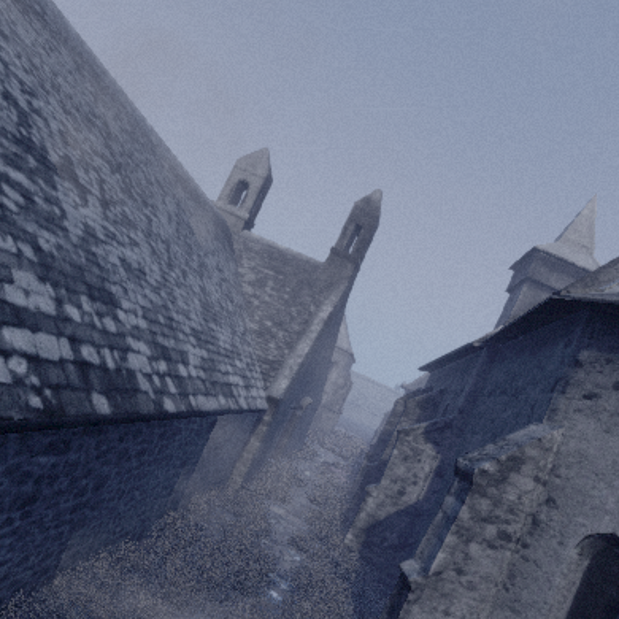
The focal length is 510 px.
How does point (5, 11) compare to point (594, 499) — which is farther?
point (5, 11)

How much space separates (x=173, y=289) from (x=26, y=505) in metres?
5.94

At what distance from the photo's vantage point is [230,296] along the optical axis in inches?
672

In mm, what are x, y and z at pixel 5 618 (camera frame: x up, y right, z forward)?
(-3548, -3480, 5686)

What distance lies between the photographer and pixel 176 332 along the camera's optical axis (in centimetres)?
986

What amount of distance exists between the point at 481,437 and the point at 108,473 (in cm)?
835

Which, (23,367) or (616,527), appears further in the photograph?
(616,527)

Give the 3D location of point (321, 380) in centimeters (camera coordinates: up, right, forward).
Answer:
(-368, 62, 2581)

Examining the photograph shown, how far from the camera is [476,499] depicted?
7.52 metres

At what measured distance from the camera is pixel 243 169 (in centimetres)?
2427

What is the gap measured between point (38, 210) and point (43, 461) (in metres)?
3.14

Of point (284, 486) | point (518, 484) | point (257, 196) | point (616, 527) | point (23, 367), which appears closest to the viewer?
point (23, 367)

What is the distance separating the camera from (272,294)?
20361mm

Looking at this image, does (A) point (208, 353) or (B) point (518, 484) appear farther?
(A) point (208, 353)

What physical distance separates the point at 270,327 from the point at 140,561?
11134 millimetres

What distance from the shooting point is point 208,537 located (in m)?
10.8

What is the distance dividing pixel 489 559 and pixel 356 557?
6558 mm

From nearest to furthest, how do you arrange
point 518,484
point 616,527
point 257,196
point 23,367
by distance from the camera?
1. point 23,367
2. point 616,527
3. point 518,484
4. point 257,196

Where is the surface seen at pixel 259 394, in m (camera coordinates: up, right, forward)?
(-2.57, -1.49, 15.05)

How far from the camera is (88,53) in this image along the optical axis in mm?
12435

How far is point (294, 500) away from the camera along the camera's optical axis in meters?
17.8

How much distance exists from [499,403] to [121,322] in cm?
847

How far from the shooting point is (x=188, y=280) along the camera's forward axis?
40.5 ft
